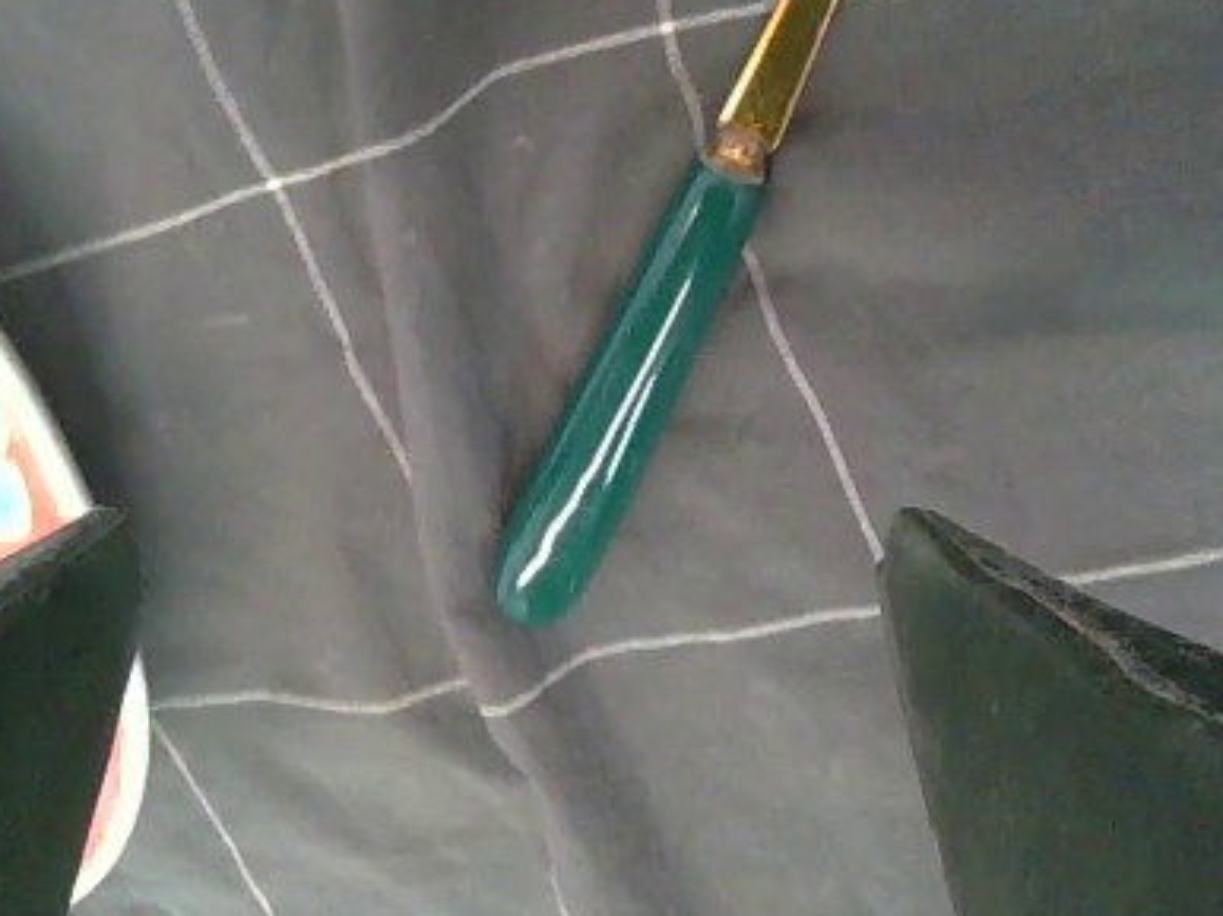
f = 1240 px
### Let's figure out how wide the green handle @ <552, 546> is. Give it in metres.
0.014 metres

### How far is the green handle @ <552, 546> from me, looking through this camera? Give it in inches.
7.7 inches

